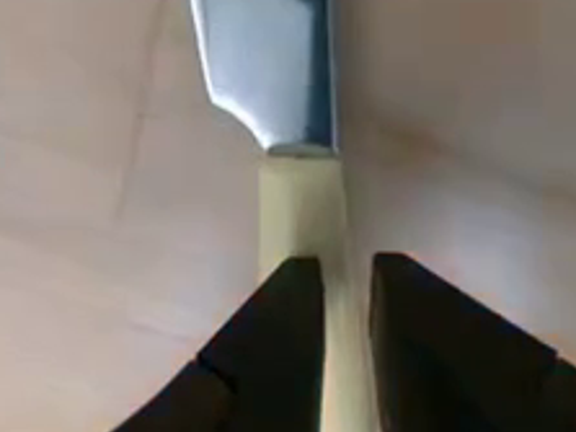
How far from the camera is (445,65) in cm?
9.8

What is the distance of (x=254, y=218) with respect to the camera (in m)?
0.130

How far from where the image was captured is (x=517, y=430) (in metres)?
0.064

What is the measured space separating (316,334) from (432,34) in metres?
0.038

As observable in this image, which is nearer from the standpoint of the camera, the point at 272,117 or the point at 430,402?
the point at 430,402

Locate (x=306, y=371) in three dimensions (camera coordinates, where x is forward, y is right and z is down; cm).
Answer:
(7.4, 0.1, 1.3)

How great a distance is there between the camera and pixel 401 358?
8.9cm

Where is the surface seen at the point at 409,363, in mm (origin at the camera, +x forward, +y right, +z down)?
(85, 12, 14)

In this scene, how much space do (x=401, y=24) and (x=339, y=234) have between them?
0.031m

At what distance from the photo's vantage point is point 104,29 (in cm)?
10.8

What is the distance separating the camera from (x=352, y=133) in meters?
0.108

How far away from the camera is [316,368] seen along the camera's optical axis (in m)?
0.075

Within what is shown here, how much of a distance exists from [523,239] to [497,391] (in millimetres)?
46

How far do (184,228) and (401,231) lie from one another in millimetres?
36

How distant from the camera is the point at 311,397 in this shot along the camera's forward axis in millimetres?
73

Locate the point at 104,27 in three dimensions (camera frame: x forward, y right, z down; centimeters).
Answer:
(10.8, -2.4, -2.5)

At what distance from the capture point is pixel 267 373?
0.237 ft

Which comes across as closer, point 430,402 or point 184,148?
point 430,402

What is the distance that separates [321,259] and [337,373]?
0.022 meters

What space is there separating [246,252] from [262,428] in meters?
0.072
